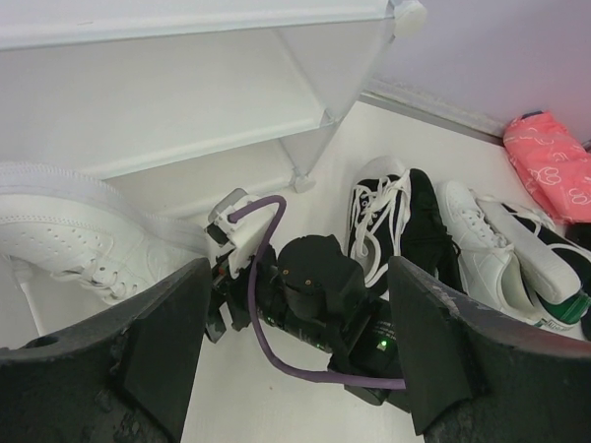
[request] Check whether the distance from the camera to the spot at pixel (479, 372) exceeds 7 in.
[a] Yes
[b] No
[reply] b
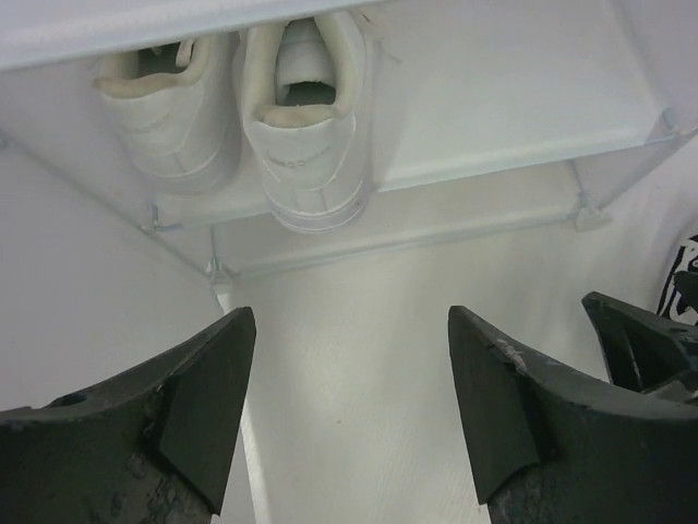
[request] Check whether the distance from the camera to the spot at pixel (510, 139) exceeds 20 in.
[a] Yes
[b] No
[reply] b
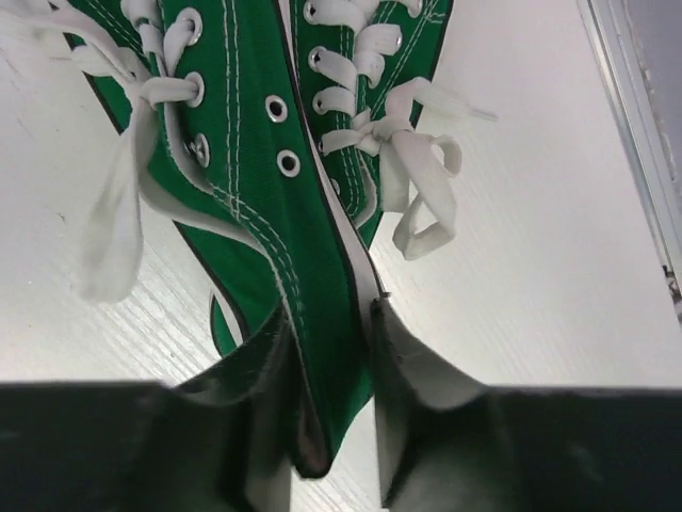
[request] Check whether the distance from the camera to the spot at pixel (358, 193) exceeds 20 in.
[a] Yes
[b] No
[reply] b
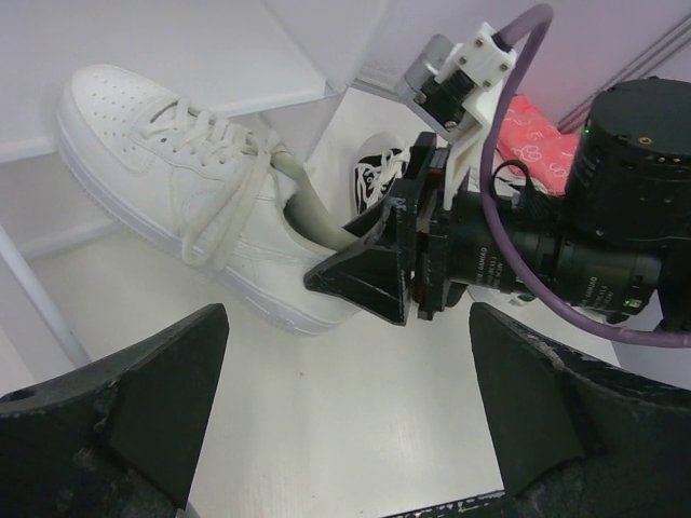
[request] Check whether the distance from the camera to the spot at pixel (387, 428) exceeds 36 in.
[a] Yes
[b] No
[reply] b
